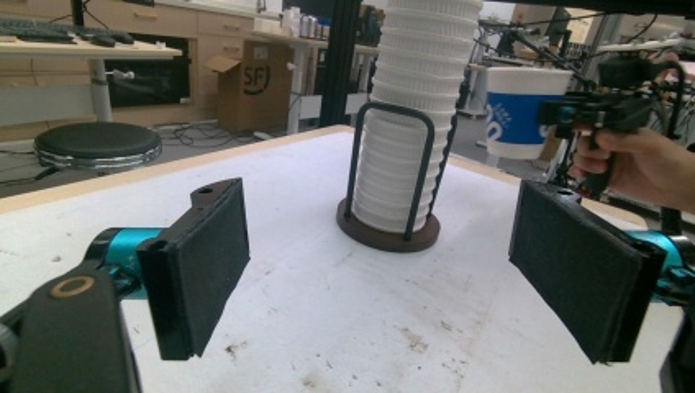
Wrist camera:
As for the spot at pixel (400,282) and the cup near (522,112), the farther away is the cup near (522,112).
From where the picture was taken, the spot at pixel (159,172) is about 41 centimetres away.
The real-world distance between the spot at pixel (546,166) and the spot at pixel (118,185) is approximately 331 centimetres.
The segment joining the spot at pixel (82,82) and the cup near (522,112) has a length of 204 centimetres.
